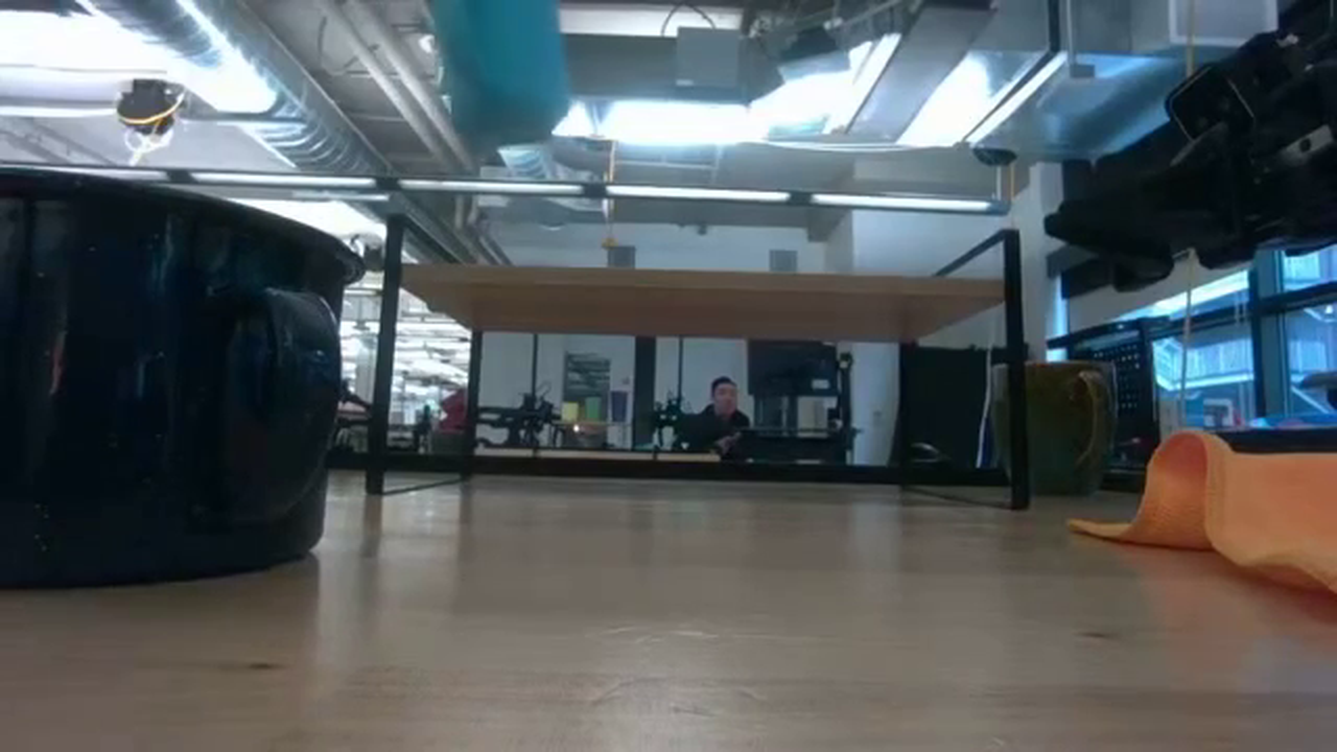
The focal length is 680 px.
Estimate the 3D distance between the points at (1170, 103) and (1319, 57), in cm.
7.1
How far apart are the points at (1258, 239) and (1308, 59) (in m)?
0.089
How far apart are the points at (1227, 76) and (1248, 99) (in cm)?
1.6
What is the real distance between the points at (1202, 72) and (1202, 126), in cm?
3.1
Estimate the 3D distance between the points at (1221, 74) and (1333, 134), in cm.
10.3
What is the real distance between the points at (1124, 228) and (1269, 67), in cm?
10.3
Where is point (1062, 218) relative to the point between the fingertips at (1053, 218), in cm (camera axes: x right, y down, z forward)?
-0.2, 0.3, -1.2
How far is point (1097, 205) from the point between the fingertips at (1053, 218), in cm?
2.2
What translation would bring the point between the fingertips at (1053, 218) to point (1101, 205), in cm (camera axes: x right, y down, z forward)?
1.6, -0.3, -1.8
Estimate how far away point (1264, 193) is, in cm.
33.4
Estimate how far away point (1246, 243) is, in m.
0.367
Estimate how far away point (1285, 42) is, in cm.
34.6
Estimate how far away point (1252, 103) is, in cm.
35.8
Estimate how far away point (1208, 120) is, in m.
0.387
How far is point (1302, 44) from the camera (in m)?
0.341
